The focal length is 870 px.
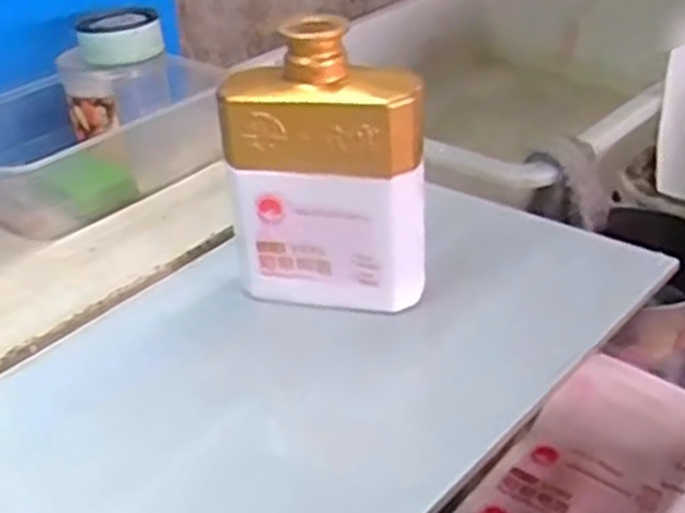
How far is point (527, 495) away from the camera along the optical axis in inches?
21.90

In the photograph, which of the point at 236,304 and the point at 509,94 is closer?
the point at 236,304

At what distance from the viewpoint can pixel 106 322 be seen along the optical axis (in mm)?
515

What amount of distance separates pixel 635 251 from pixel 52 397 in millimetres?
369

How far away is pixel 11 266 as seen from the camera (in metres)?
0.571

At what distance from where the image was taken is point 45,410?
49.0 cm

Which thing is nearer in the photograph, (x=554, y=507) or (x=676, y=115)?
(x=554, y=507)

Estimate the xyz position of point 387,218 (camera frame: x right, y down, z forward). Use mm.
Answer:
(25, -21, 493)

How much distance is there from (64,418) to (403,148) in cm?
24.8

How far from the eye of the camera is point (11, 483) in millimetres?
472

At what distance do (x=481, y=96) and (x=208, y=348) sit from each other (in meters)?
0.595

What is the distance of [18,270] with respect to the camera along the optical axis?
0.565 m

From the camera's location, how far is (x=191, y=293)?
54.4 centimetres

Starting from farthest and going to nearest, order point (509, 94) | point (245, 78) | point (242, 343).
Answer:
point (509, 94), point (242, 343), point (245, 78)

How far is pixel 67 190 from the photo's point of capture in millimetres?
615

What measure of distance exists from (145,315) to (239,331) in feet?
0.192

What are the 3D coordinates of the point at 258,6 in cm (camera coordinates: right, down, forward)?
(-8.5, -25.4, 88.2)

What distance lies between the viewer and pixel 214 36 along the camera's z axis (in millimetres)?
847

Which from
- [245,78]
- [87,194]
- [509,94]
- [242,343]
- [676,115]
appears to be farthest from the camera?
[509,94]

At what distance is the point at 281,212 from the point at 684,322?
0.289 m

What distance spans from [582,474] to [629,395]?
71 millimetres

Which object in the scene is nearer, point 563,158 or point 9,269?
point 9,269

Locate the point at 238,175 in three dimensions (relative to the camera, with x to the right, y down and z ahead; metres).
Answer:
(-0.061, -0.047, 0.502)
